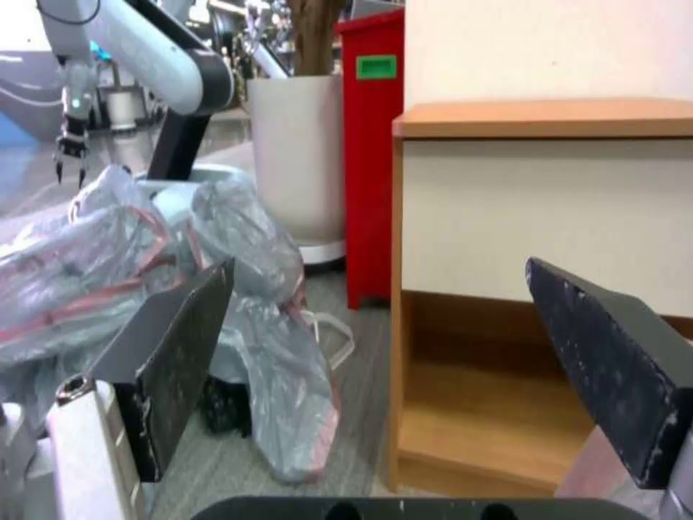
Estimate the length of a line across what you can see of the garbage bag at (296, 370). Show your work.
Actual size ≈ 14.6 cm
Edge pixels: (250, 401), (322, 354)
Size in pixels = √((322 − 250)² + (401 − 354)²) = 86 px
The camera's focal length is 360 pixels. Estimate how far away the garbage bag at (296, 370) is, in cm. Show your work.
Depth = focal length × actual size ÷ size in pixels = 360 × 14.6 ÷ 86 = 61.1 cm
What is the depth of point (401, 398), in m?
0.535
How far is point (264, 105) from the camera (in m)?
1.008
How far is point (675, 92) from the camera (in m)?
0.577
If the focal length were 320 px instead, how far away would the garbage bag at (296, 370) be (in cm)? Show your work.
Depth = focal length × actual size ÷ size in pixels = 320 × 14.6 ÷ 86 = 54.3 cm
